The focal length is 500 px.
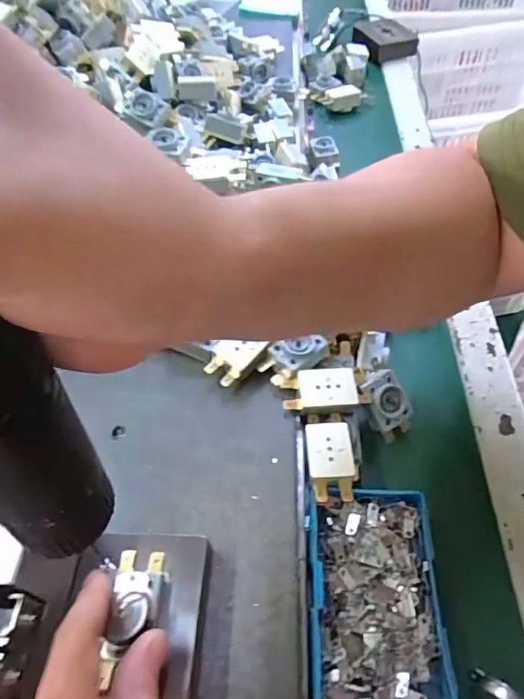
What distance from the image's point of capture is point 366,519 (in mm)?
305

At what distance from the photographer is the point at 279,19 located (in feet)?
2.345

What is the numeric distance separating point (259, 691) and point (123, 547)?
3.86 inches

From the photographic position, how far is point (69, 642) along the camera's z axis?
0.194m

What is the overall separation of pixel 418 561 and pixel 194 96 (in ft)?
1.505

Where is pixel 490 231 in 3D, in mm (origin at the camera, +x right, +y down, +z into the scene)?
(116, -60, 253)

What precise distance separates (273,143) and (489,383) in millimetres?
299

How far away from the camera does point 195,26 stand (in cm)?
55.8

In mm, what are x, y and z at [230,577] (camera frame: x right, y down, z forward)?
(-17, 127, 275)

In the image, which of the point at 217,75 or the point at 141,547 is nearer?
the point at 141,547

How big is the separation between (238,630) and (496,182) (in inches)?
10.50

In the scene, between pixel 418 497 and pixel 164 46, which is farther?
pixel 164 46

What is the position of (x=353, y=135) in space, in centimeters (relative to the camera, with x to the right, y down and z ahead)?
(11.4, -26.6, 61.9)

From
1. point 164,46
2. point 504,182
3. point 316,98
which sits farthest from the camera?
point 316,98

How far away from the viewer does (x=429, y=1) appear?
140.5 cm

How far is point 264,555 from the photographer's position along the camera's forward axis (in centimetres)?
28.0

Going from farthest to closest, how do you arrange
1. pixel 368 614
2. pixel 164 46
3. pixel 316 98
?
pixel 316 98 > pixel 164 46 > pixel 368 614

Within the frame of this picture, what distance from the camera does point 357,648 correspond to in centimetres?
27.0

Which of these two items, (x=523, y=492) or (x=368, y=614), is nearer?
(x=368, y=614)

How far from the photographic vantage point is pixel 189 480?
0.310m

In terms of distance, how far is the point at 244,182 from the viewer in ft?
1.329

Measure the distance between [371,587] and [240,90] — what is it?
503 millimetres

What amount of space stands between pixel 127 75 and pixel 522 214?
415 millimetres
